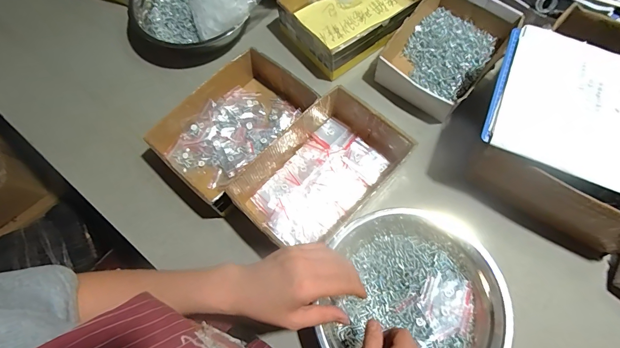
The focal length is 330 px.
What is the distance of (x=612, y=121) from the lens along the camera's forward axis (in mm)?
450

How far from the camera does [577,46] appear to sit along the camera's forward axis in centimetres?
49.4

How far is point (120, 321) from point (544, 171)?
1.639 feet

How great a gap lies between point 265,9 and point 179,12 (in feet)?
0.586

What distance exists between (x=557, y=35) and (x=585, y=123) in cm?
15.0

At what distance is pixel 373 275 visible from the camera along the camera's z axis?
0.497 metres

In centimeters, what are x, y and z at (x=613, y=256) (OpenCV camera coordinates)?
(46.6, 12.7, 50.7)

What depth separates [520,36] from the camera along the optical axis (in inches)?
19.63

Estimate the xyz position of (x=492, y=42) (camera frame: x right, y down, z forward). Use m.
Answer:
(0.363, -0.262, 0.658)

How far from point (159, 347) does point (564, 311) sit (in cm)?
54.9

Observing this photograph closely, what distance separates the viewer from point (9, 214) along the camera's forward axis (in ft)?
3.366

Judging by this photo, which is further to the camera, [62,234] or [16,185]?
[16,185]

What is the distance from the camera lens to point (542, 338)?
1.564 feet

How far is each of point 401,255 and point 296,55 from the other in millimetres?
461

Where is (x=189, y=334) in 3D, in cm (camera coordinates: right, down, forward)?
(-10.6, 14.1, 29.1)

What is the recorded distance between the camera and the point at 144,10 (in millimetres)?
705

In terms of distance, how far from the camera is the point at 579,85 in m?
0.472

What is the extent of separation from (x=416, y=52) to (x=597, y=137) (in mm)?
334

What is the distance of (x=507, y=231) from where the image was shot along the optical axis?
0.537 meters

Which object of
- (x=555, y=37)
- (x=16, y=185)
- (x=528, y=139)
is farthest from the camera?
(x=16, y=185)

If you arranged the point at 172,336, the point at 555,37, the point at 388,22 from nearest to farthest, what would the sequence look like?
the point at 172,336 < the point at 555,37 < the point at 388,22

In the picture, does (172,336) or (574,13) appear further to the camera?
(574,13)

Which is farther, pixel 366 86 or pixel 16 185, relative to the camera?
pixel 16 185
